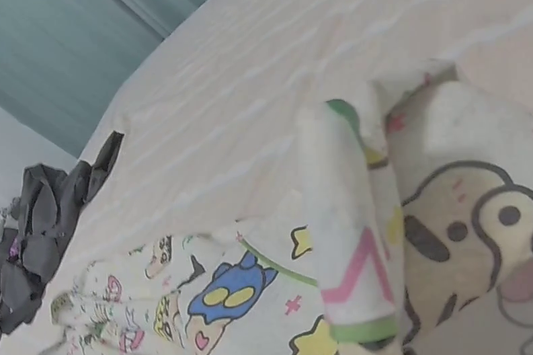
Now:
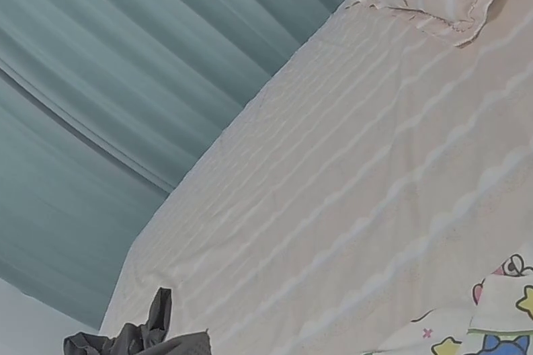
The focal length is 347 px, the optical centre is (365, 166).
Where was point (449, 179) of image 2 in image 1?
[339, 78]
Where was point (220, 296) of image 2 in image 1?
[148, 148]
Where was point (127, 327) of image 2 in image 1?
[80, 165]
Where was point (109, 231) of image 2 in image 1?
[105, 70]
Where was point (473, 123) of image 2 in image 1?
[394, 20]
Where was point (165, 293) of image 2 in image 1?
[118, 137]
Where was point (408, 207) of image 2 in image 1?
[295, 98]
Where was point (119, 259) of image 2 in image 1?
[112, 98]
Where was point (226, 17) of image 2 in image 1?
out of view
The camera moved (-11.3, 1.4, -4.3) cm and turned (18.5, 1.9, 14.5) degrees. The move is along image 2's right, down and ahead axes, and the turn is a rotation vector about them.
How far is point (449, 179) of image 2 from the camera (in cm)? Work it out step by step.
Same point in image 1: (339, 78)
Lens distortion: small
Corrected for the turn = (339, 78) rotated by (-18.5, -1.9, -14.5) degrees = (321, 201)
Parallax in x = 321 - 449 = -128 px
Pixels from centre = 321 - 365 = -44 px
Depth = (focal length * move right - pixels from centre * move ahead) / parallax = (347 * (-11.3) - (-44) * (-4.3)) / (-128) = (-3921.1 - 189.2) / (-128) = -4110.3 / (-128) = 32.1 cm
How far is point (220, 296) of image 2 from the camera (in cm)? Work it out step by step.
Same point in image 1: (148, 148)
Lens distortion: too large to triangulate
Depth: about 50.9 cm
